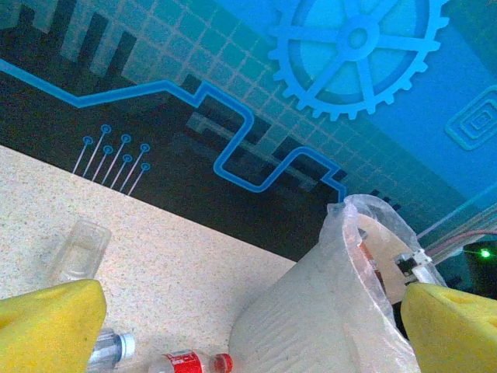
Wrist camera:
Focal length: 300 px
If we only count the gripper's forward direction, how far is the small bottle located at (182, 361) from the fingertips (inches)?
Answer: About 7.1 inches
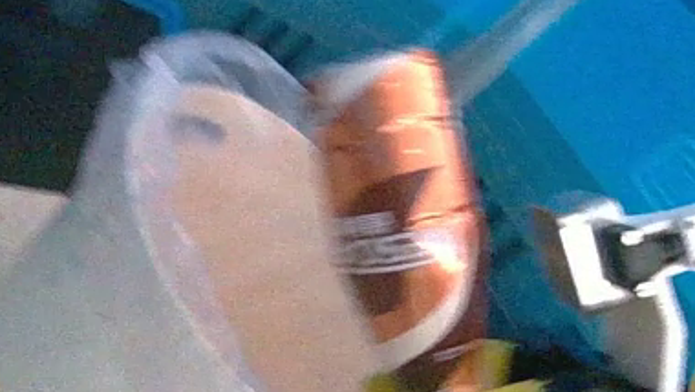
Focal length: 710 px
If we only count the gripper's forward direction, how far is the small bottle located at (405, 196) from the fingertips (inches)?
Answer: About 5.5 inches
